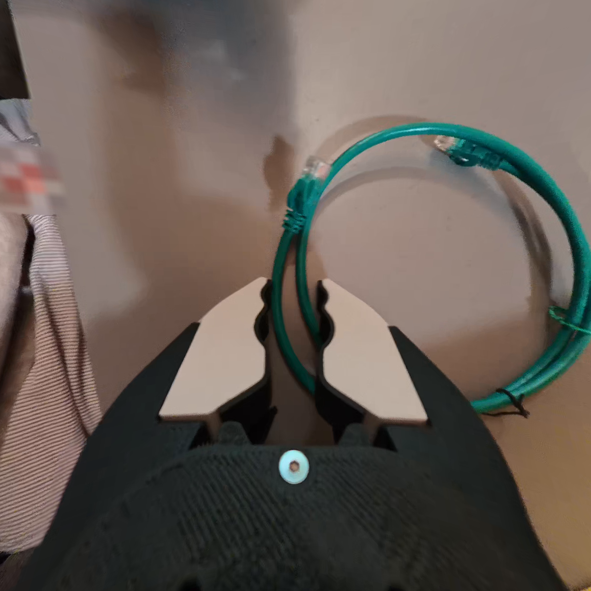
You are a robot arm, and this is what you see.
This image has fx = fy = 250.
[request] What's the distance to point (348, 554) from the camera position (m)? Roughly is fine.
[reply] Approximately 0.04 m.
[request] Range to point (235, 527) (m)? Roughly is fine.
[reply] Approximately 0.04 m.
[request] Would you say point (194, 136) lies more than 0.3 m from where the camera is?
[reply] Nope.
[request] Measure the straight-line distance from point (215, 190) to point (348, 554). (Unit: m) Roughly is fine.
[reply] Approximately 0.17 m.
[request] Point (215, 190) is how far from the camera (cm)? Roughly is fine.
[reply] Approximately 16 cm.
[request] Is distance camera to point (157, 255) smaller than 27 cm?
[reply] Yep.
